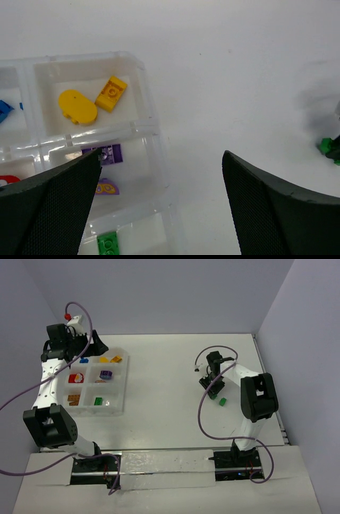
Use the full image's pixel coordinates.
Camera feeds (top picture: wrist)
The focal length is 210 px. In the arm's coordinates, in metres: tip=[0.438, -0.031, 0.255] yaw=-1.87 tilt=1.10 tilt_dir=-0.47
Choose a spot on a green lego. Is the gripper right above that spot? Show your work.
Green lego: at (108, 244)
Going straight down, the gripper lands at: (124, 162)
Error right in the image: about -0.020 m
Error up in the image: about -0.134 m
Image right, in the arm's axes = (cos(yaw), sin(yaw)) = (cos(-1.87), sin(-1.87)) = (-0.295, -0.956)
Image up, in the arm's axes = (-sin(yaw), cos(yaw)) = (0.956, -0.295)
Move = error right * image right + error up * image up = -0.020 * (-0.295, -0.956) + (-0.134) * (0.956, -0.295) = (-0.122, 0.059) m
Goal = tip + move = (0.438, -0.031) + (-0.122, 0.059) = (0.316, 0.028) m
Length of the move = sqrt((-0.122)^2 + 0.059^2) = 0.136 m
Lined up (within 0.02 m)? 0.136 >= 0.02, so no
